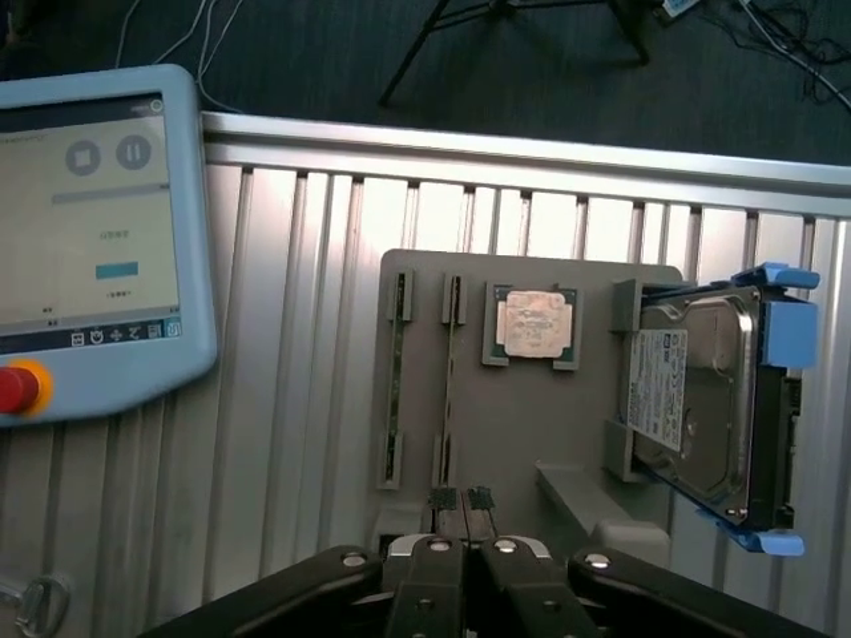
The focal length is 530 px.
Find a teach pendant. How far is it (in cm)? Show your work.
Location: (92, 239)
Edges: (87, 73), (110, 412)
Apparent span = √((110 − 87)² + (412 − 73)²) = 340 px
Actual span ≈ 22.6 cm
Depth = focal length × actual span / apparent span = 530 × 22.6 / 340 = 35.2 cm
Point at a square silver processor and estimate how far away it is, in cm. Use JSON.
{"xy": [535, 324], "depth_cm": 34.5}
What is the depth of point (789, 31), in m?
1.184
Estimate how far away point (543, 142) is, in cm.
36.9
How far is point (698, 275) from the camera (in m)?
0.364
